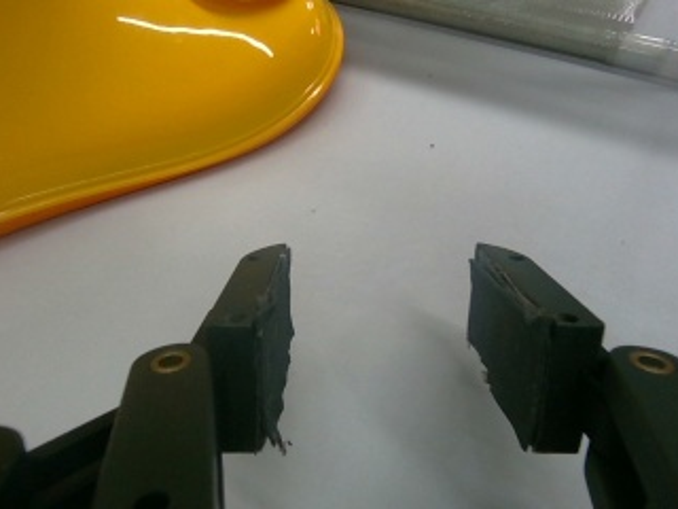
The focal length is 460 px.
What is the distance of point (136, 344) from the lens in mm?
131

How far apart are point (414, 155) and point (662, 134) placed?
0.084 metres

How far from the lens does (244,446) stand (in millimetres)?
73

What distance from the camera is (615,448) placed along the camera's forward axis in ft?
0.201

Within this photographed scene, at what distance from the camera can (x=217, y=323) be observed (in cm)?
7.2

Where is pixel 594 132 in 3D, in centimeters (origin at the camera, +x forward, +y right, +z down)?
(15.8, 8.9, -4.2)

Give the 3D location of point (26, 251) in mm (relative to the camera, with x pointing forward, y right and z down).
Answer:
(156, -106, -1)

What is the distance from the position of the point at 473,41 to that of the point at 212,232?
0.137 metres

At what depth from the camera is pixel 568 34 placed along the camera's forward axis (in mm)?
179

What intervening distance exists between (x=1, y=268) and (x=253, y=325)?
12.9cm

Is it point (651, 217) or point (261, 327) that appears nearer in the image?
point (261, 327)

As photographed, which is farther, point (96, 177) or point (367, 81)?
point (367, 81)

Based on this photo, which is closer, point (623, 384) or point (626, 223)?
point (623, 384)

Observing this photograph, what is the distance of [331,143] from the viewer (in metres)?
0.169

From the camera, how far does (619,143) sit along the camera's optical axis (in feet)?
0.507

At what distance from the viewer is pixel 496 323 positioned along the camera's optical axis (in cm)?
8.2

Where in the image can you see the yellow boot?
(96, 96)

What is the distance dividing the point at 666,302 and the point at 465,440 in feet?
0.220
